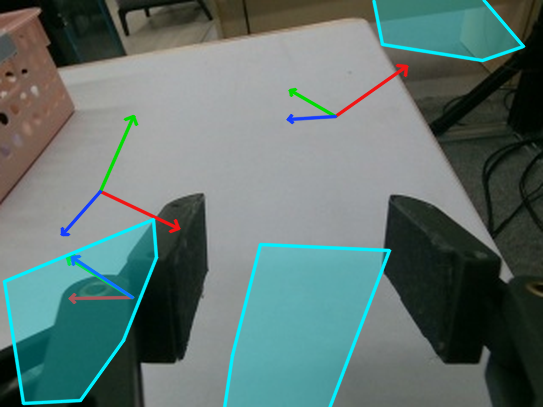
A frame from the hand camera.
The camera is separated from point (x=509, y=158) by 1.219 meters.
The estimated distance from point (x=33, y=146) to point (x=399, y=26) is 2.323 meters.
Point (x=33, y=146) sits 0.266 meters from the camera.
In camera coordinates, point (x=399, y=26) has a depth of 2.151 meters.
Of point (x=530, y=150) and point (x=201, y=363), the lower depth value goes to point (x=201, y=363).
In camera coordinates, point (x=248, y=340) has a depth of 0.145 meters.
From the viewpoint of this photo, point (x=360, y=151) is 0.218 meters away.
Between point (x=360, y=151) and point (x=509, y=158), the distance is 1.247 meters.
